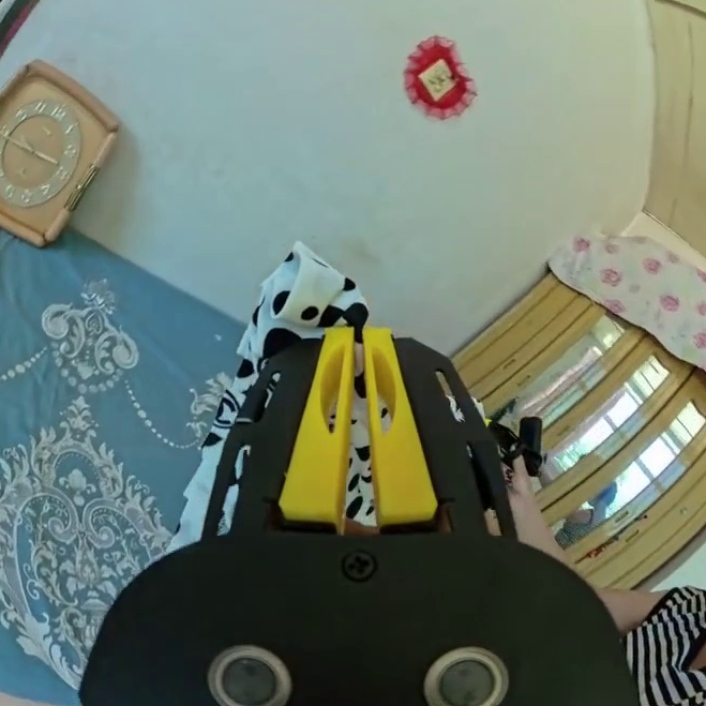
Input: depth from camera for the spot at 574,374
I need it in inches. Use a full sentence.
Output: Looking through the camera, the spot at 574,374 is about 49.4 inches away.
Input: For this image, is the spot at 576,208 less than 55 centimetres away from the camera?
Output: no
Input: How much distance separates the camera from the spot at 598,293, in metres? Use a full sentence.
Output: The range from the camera to the spot at 598,293 is 1.224 metres.
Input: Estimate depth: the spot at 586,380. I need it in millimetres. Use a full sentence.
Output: The spot at 586,380 appears at a camera distance of 1211 millimetres.
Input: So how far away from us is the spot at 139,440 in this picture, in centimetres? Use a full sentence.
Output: Along the camera's viewing axis, the spot at 139,440 is 40.3 centimetres out.
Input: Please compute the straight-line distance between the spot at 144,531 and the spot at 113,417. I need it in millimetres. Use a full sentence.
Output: Taking depth into account, the spot at 144,531 and the spot at 113,417 are 186 millimetres apart.
